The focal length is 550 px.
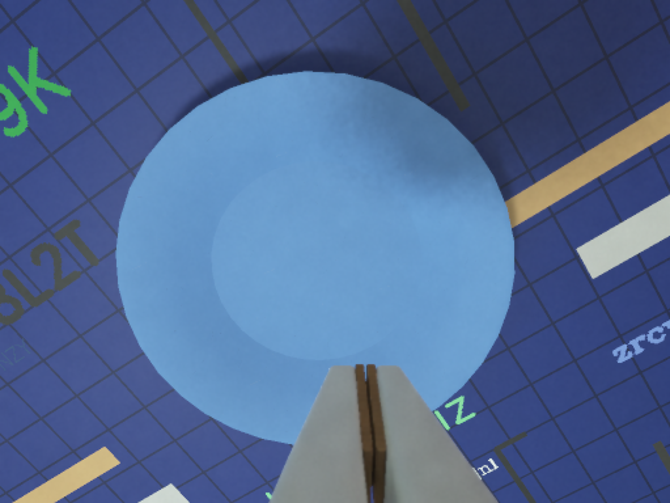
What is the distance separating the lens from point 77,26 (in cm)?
23.5

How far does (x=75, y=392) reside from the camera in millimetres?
292

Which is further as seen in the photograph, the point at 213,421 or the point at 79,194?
the point at 213,421

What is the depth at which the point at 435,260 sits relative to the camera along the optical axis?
10.32 inches

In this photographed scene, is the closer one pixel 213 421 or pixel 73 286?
pixel 73 286

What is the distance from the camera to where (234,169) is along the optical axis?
24.7 centimetres

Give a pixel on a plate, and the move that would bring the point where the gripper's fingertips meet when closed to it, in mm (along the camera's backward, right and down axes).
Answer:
[312,248], offset (-112, -19, -39)

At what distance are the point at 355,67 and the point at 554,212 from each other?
0.115 meters

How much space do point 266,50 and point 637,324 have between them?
225 mm

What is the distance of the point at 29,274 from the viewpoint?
0.271m

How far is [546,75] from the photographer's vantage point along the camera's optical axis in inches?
9.52

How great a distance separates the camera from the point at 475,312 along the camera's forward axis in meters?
0.260

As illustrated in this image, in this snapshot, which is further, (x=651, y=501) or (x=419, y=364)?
(x=651, y=501)

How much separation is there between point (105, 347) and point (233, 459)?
0.305ft

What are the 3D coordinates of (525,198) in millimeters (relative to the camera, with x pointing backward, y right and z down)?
(-259, 90, -25)

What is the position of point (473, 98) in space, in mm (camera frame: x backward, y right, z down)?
(-245, 61, -68)

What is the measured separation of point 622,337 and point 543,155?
0.106 meters

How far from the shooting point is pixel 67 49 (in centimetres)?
23.8
